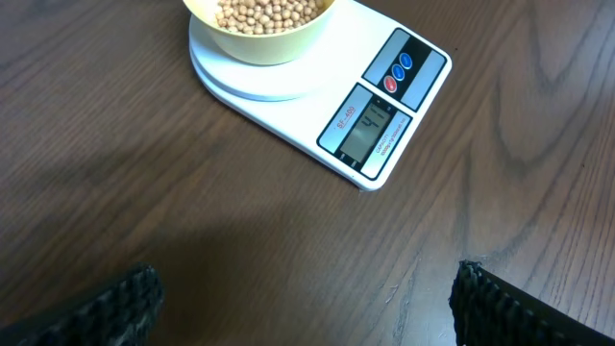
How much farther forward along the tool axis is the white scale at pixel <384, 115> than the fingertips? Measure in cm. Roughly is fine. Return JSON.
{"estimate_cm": 18}

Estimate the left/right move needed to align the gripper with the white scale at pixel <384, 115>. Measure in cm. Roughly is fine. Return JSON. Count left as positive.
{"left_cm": -6}

